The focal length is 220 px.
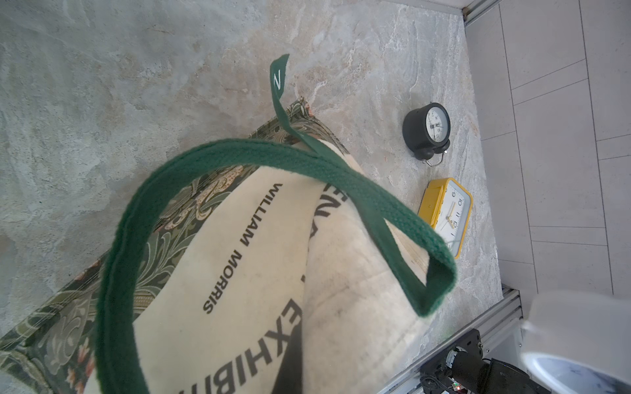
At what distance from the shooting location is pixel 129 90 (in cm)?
26.7

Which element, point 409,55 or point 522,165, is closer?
point 409,55

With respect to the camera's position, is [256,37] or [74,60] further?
[256,37]

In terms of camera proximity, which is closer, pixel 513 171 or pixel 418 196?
pixel 418 196

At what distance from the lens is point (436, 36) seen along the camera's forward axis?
0.513 metres

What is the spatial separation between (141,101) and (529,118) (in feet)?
2.520

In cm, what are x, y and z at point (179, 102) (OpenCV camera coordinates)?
(-16.8, -12.4, 28.9)

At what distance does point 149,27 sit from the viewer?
0.277 meters

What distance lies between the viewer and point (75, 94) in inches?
9.72

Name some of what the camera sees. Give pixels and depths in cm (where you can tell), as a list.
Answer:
- black alarm clock (427,127): 43.0 cm
- printed cloth (218,272)
- yellow square clock (446,211): 47.7 cm

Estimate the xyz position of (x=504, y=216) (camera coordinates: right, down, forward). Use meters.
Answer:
(0.528, 0.030, 0.594)

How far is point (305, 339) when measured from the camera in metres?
0.069

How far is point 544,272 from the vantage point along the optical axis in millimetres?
549

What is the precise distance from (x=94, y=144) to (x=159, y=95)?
9.1cm

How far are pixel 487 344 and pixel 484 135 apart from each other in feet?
1.655

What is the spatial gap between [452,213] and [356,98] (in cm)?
31.6

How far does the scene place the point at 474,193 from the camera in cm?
56.5

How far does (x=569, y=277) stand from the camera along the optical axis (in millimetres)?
513
